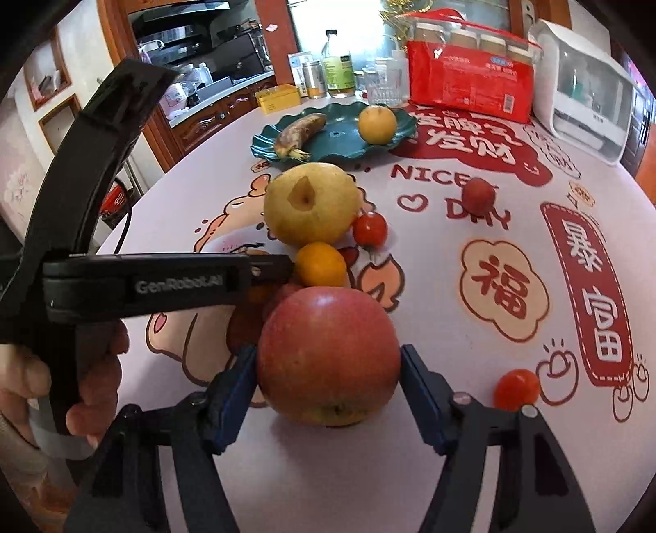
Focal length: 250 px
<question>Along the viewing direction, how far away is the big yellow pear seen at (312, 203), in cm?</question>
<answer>16.5 centimetres</answer>
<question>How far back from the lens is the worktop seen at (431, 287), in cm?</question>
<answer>16.4 centimetres</answer>
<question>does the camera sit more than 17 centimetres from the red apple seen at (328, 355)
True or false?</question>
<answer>false</answer>
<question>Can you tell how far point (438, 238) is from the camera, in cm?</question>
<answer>18.9 centimetres</answer>
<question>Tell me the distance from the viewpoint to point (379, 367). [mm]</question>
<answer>92 millimetres</answer>
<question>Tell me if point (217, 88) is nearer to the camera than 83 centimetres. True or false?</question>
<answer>false</answer>
